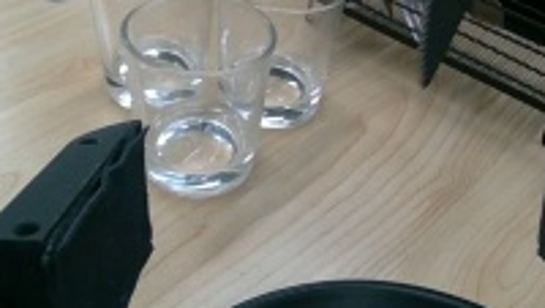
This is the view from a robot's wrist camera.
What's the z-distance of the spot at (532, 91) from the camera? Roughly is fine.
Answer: approximately 37 cm
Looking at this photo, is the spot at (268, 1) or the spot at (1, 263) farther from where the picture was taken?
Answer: the spot at (268, 1)
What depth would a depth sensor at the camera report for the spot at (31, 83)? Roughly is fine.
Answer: approximately 37 cm
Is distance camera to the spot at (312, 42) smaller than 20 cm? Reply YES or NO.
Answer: NO
